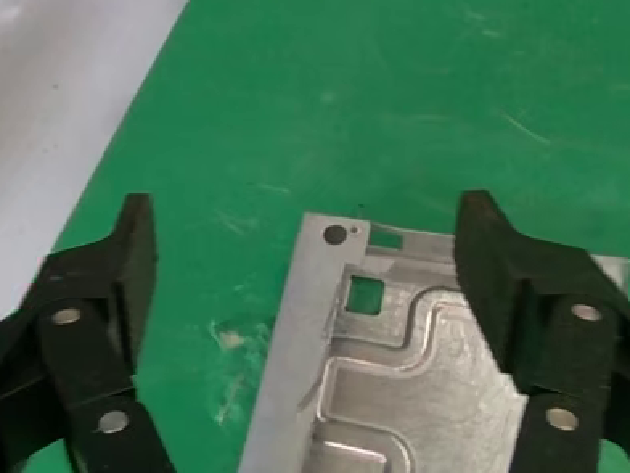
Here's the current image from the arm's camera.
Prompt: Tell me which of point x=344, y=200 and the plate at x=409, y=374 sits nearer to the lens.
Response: plate at x=409, y=374

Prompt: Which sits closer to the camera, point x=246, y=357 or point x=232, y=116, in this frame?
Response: point x=246, y=357

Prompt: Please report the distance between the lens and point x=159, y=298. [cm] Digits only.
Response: 26.3

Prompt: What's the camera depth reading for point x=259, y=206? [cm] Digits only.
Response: 28.0

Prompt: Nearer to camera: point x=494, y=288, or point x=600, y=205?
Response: point x=494, y=288

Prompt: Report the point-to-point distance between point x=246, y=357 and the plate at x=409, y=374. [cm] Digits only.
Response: 5.6

